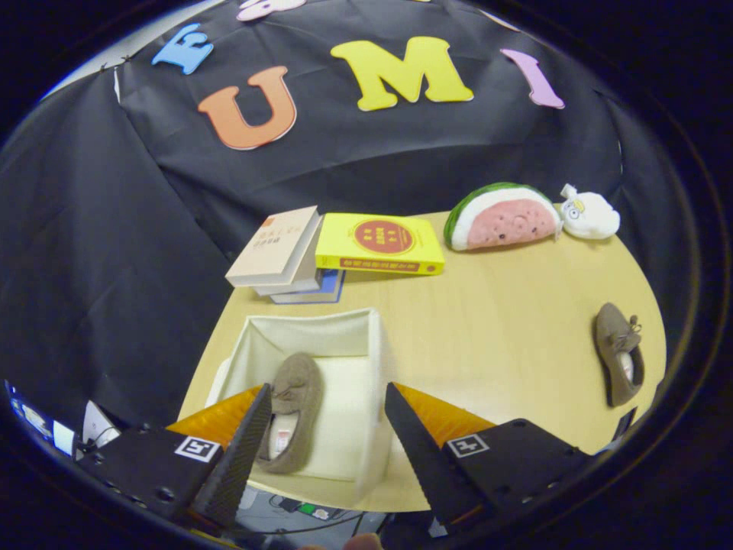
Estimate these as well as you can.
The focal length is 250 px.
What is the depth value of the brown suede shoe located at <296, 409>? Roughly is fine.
0.30 meters
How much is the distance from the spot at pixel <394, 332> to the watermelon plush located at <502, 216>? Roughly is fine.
0.36 meters
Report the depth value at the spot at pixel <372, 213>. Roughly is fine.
0.83 meters
